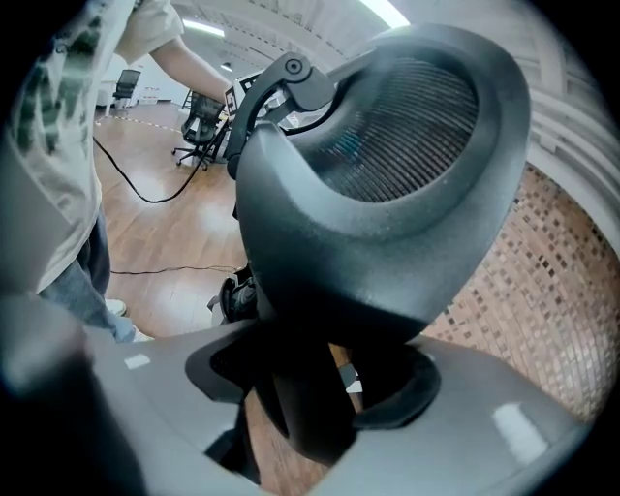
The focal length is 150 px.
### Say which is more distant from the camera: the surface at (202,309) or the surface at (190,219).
The surface at (190,219).

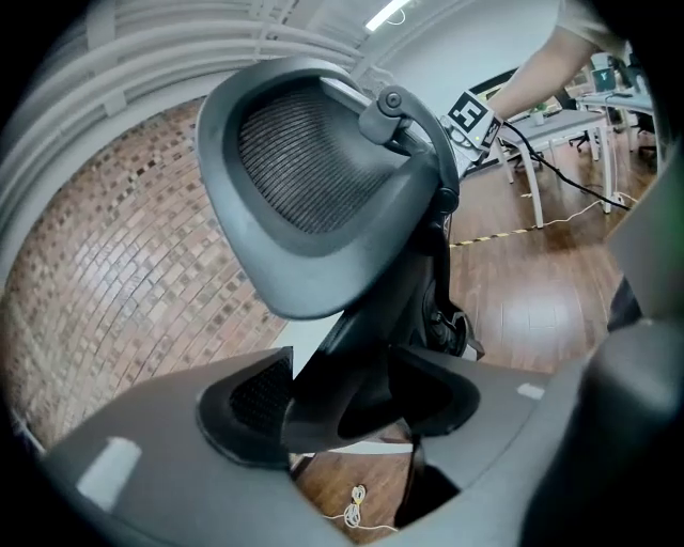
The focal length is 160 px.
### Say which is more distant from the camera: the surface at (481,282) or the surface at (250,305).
The surface at (481,282).

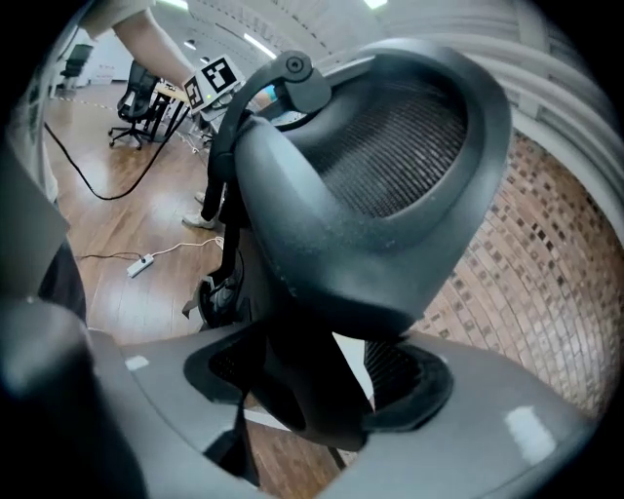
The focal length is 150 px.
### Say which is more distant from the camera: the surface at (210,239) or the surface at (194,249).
The surface at (210,239).

